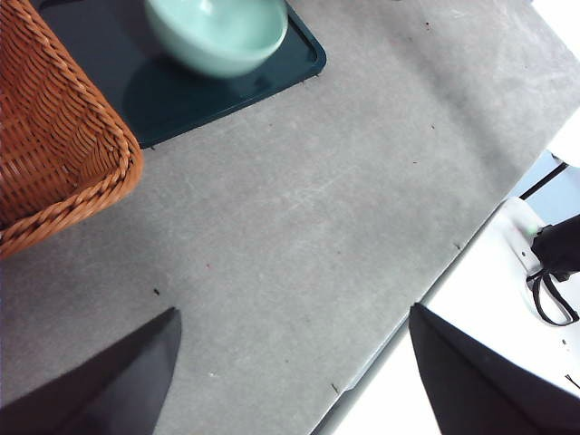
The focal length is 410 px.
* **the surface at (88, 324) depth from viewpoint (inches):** 10.9
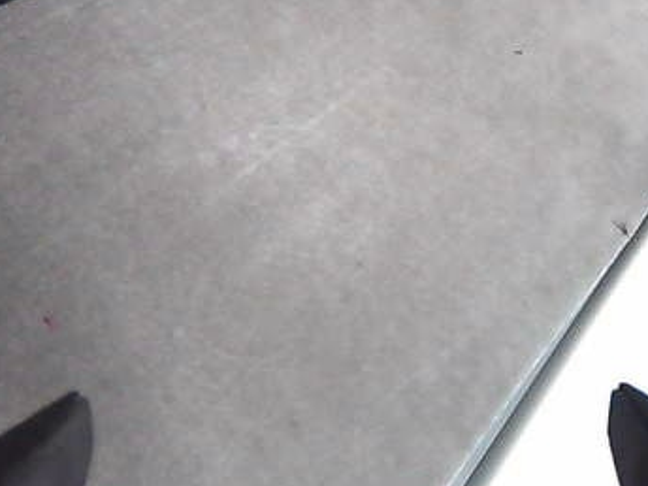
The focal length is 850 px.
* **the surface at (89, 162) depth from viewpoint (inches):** 12.8
